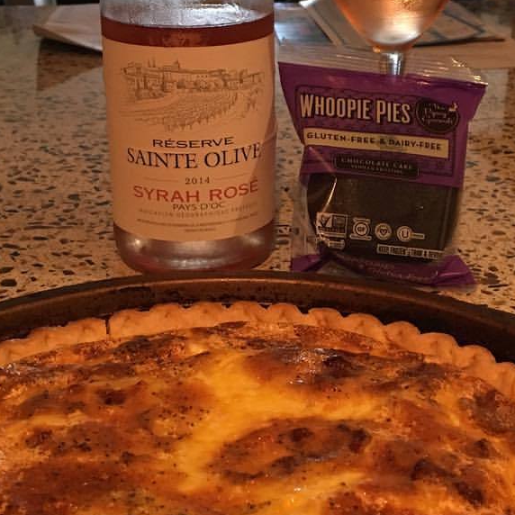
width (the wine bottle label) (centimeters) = 9.3
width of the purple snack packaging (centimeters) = 10.7
